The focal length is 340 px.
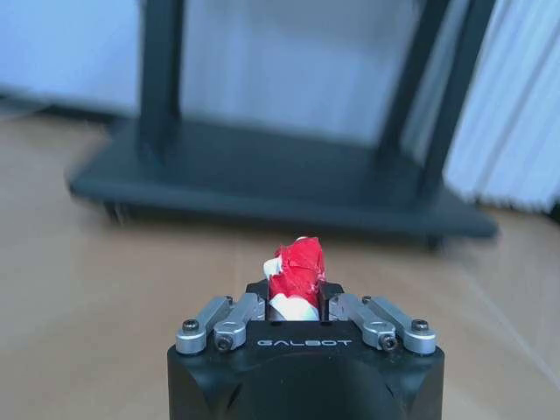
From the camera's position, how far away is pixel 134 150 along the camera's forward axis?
576mm

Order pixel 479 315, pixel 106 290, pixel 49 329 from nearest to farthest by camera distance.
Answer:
pixel 49 329
pixel 106 290
pixel 479 315

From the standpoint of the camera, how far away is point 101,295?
0.407 metres

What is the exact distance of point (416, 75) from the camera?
29.54 inches

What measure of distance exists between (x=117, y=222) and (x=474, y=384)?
534mm

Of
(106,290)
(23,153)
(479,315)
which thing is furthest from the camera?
(23,153)

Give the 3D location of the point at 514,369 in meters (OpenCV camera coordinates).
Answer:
(0.300, 0.199, 0.427)

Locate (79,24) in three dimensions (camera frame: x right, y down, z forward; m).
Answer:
(-0.436, -0.416, 0.752)

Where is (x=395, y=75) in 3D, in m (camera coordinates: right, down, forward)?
(0.299, -0.343, 0.852)

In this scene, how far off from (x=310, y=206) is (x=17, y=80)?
2.543 ft

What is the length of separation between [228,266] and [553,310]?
0.531 m

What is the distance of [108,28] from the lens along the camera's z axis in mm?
759

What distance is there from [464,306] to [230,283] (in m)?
0.356

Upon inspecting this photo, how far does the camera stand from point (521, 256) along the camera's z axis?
2.293ft

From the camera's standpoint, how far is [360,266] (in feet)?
1.839

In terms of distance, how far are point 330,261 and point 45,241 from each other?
41.6 centimetres

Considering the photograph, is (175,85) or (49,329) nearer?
(49,329)

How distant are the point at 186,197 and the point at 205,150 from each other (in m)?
0.186

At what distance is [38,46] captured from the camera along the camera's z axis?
76.7cm

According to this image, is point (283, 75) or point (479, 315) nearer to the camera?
point (479, 315)

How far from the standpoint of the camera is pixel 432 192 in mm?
658

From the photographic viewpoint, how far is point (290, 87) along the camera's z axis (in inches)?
33.43

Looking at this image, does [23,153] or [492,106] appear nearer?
[23,153]
